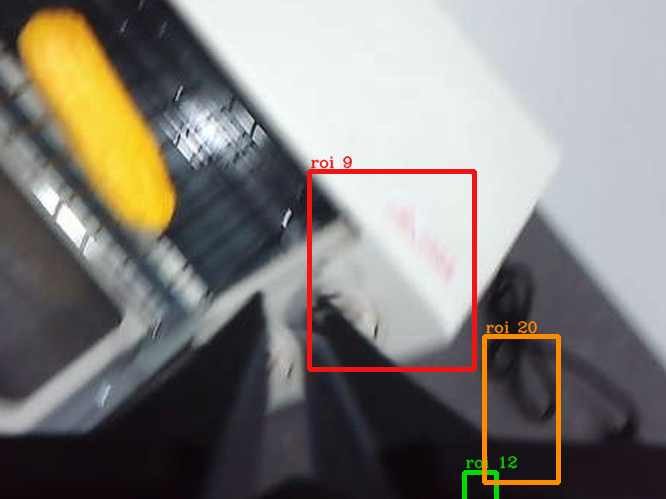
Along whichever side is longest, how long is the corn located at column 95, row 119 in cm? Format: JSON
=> {"value_cm": 14}
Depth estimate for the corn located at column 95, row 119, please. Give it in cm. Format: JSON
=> {"value_cm": 36}
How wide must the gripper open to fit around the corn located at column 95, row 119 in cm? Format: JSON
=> {"value_cm": 4}
